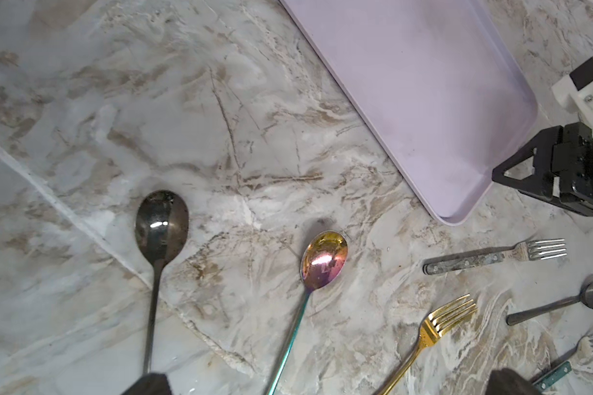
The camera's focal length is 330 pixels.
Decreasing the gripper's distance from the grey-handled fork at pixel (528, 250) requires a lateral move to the right.
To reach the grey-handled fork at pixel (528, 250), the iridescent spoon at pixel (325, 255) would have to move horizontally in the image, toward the right.
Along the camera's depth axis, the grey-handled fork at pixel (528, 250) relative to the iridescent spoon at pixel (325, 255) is farther.
